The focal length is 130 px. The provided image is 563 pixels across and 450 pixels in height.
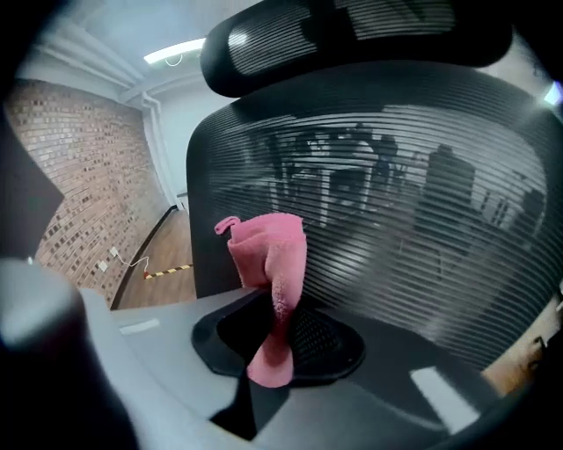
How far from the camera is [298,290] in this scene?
8.8 centimetres

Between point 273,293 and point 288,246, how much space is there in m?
0.038

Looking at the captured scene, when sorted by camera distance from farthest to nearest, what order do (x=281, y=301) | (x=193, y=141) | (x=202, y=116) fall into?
(x=202, y=116), (x=193, y=141), (x=281, y=301)

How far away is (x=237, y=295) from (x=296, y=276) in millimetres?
41

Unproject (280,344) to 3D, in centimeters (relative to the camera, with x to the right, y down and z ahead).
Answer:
(-0.1, 10.2, 8.8)

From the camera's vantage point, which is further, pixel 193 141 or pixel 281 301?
pixel 193 141

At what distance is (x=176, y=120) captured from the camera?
71.21 inches

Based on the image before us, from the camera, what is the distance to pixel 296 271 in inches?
3.48

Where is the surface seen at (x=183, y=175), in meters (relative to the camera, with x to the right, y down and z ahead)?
(-2.088, -1.017, 2.374)

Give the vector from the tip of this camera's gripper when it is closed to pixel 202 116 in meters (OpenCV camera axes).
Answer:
(-1.555, -2.172, 1.884)

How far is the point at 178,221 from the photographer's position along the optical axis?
213.5 centimetres

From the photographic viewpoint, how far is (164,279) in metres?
1.075

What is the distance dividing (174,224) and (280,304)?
2.775 meters

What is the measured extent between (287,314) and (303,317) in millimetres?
16

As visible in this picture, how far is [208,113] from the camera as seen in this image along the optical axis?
2.005 m

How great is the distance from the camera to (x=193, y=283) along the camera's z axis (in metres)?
1.045

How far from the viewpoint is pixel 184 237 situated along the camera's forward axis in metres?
1.677

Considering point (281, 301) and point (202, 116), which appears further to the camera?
point (202, 116)

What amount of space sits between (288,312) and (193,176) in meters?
0.257

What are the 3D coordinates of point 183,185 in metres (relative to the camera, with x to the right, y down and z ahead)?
(-2.131, -0.828, 2.457)

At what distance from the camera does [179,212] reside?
251.3 cm

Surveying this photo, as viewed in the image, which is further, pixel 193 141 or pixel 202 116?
pixel 202 116

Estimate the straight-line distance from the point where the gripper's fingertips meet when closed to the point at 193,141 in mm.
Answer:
283

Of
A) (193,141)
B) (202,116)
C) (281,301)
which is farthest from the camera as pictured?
(202,116)

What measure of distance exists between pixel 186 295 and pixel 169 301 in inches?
7.55
